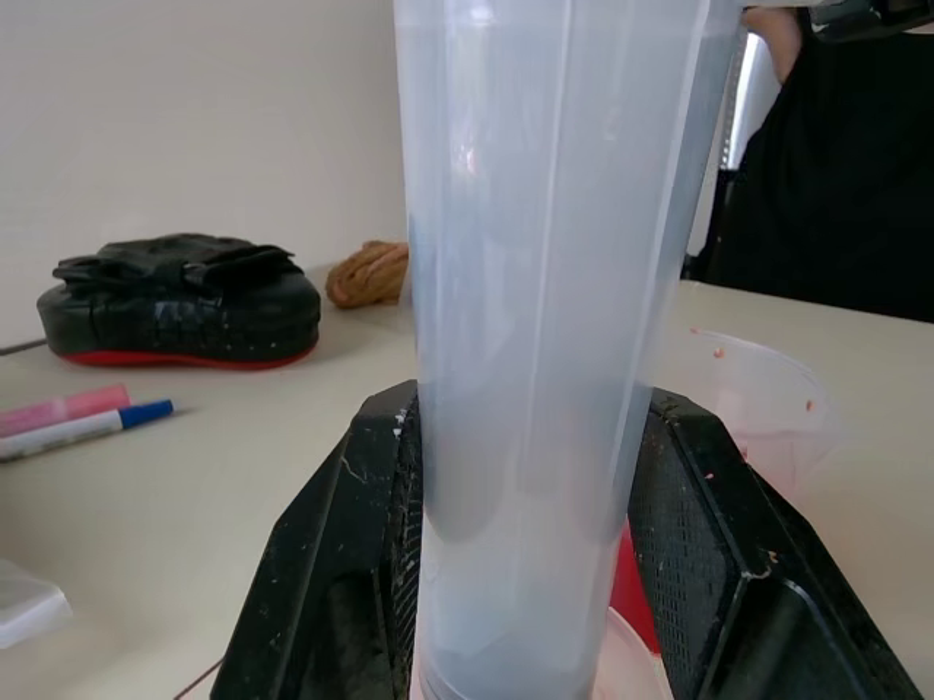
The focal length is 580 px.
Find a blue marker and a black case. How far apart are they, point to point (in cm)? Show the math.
Blue marker: at (80, 422), depth ≈ 35.1 cm
Black case: at (183, 298), depth ≈ 42.5 cm
Offset across the image ≈ 8.8 cm
Depth offset = 42.5 - 35.1 = 7.4 cm
Distance = sqrt(offset across the image^2 + depth offset^2) = sqrt(8.8^2 + 7.4^2) = 11.5 cm
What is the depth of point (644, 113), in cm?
6.2
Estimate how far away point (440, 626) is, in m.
0.095
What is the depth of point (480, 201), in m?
0.069
